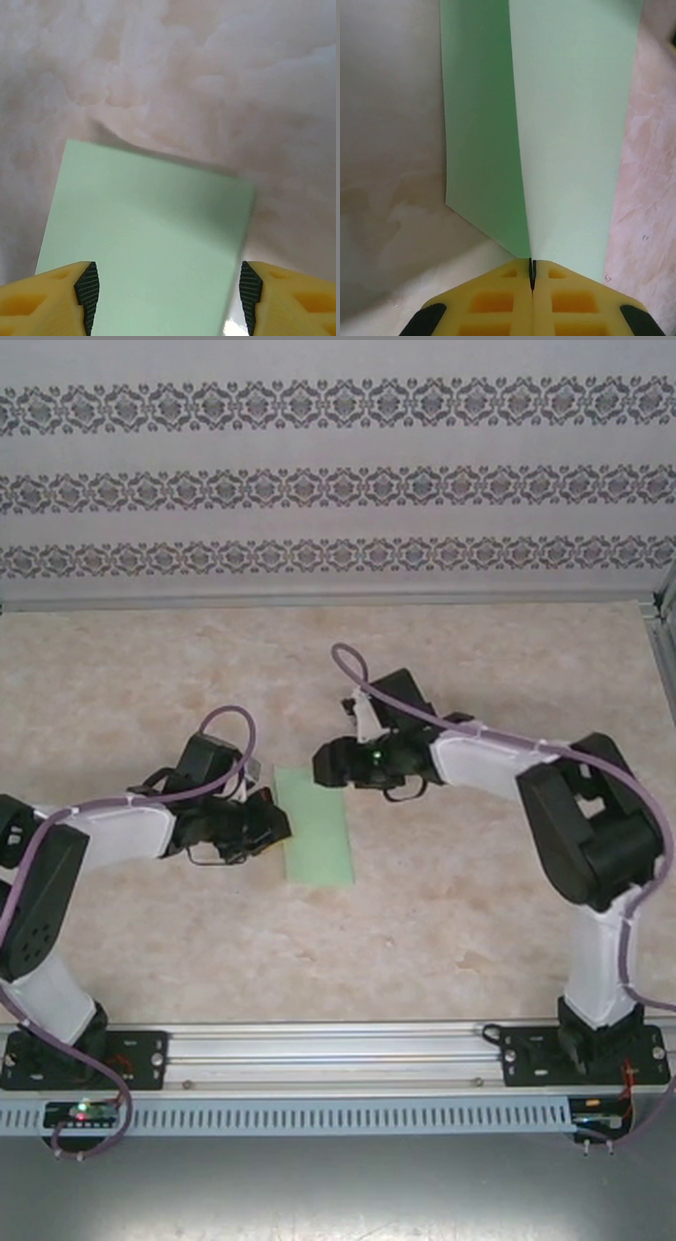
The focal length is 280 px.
If we only count the gripper's forward direction, how far is the mint-green sheet at (x=571, y=128) from the fingertips in millimeters? No need to be exact. Leave out the unit.
=> 47
What vertical jog, in the gripper's frame, puts the fingertips in line with the mint-green sheet at (x=571, y=128) in millimeters? No need to be exact.
=> 37 up
What's the horizontal offset of the mint-green sheet at (x=571, y=128) from the tool tip in this view in millimeters? No need to be exact.
=> 16 to the right
